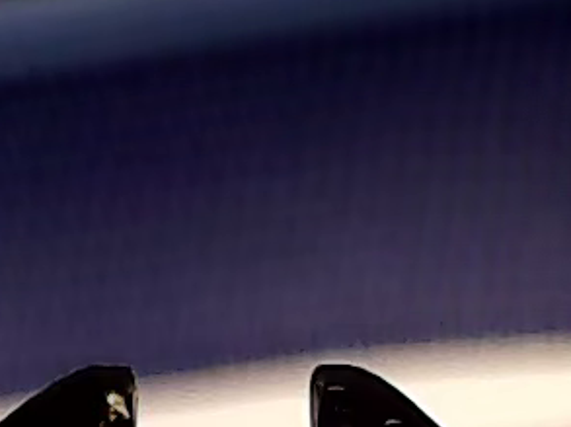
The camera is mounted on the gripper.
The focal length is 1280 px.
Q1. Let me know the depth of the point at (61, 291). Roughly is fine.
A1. Around 34 cm.

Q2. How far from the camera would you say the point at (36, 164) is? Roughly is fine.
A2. 34 cm or so.

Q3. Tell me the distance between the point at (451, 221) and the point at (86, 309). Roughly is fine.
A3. ~10 cm

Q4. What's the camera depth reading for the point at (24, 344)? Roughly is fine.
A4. 34 cm.

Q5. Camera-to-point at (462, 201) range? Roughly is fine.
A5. Close to 35 cm.

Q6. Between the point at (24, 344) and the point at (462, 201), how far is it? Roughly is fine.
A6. I get 12 cm.

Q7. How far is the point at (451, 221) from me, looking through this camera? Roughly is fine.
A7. Roughly 35 cm.

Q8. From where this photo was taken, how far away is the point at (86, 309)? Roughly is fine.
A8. Maybe 34 cm.

